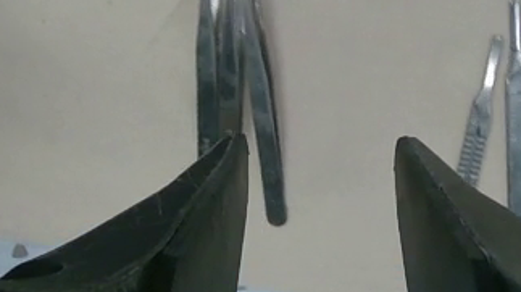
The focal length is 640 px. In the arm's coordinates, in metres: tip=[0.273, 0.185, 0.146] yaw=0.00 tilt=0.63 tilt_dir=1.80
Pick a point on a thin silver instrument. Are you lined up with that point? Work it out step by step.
Thin silver instrument: at (479, 121)
Spot straight below the gripper: (374, 35)
Gap right in the picture ≈ 0.047 m
Gap up in the picture ≈ -0.038 m
Picture right, in the arm's axes = (cos(yaw), sin(yaw)) = (cos(0.00), sin(0.00)) = (1.000, 0.000)
Picture up, in the arm's axes = (-sin(yaw), cos(yaw)) = (0.000, 1.000)
Move = gap right * picture right + gap up * picture up = 0.047 * (1.000, 0.000) + (-0.038) * (0.000, 1.000) = (0.047, -0.038) m
New position = tip + move = (0.273, 0.185) + (0.047, -0.038) = (0.320, 0.147) m
Distance to move = sqrt(0.047^2 + (-0.038)^2) = 0.060 m
Lined up (within 0.02 m)? 0.060 >= 0.02, so no
